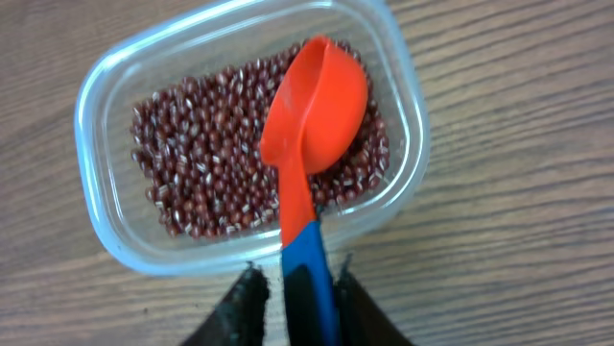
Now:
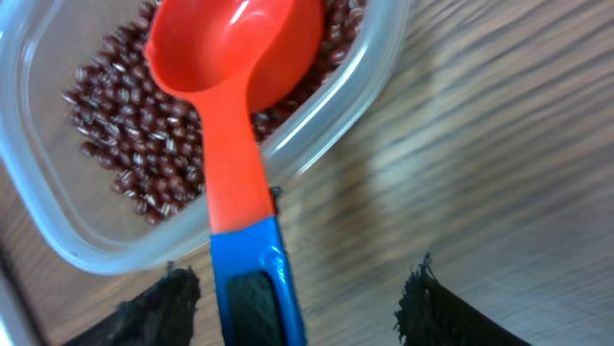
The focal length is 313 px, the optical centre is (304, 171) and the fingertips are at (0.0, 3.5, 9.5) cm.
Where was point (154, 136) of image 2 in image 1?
[197, 166]
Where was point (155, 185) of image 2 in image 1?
[183, 205]
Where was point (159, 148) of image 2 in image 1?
[197, 177]
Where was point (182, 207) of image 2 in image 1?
[205, 233]
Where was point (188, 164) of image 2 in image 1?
[216, 198]
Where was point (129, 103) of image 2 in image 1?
[187, 133]
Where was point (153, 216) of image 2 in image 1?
[174, 229]
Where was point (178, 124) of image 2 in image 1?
[219, 164]
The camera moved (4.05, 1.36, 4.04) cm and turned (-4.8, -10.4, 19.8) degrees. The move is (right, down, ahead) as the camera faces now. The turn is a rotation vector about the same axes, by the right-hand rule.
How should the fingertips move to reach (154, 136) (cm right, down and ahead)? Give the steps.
In image 1: (197, 166)
Lens distortion: small
Corrected for the turn = (197, 166) rotated by (4.8, 10.4, -19.8) degrees = (256, 166)
Disparity in x = 256 - 154 = 102 px
Pixels from centre = 256 - 304 = -48 px
Depth = (focal length * move right - pixels from centre * move ahead) / disparity = (313 * 4.05 - (-48) * 4.04) / 102 = (1267.65 - (-193.92)) / 102 = 1461.57 / 102 = 14.3 cm
Right of the camera = (x - centre x) * depth / focal length = (154 - 304) * 14.3 / 313 = -6.9 cm
Down from the camera = (y - centre y) * depth / focal length = (136 - 171) * 14.3 / 313 = -1.6 cm
From the fingertips = (right, down, depth) - fingertips = (-6.9, -1.6, 14.3) - (0.0, 3.5, 9.5) = (-6.9, -5.1, 4.8) cm
If I closed now, would that point be between the fingertips? no
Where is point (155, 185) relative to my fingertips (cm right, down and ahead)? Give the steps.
In image 1: (183, 205)
Lens distortion: small
Corrected for the turn = (183, 205) rotated by (4.8, 10.4, -19.8) degrees = (257, 205)
Disparity in x = 257 - 155 = 102 px
Pixels from centre = 257 - 304 = -47 px
Depth = (focal length * move right - pixels from centre * move ahead) / disparity = (313 * 4.05 - (-47) * 4.04) / 102 = (1267.65 - (-189.88)) / 102 = 1457.53 / 102 = 14.3 cm
Right of the camera = (x - centre x) * depth / focal length = (155 - 304) * 14.3 / 313 = -6.8 cm
Down from the camera = (y - centre y) * depth / focal length = (185 - 171) * 14.3 / 313 = 0.6 cm
From the fingertips = (right, down, depth) - fingertips = (-6.8, 0.6, 14.3) - (0.0, 3.5, 9.5) = (-6.8, -2.9, 4.8) cm
If I closed now, would that point be between the fingertips? no
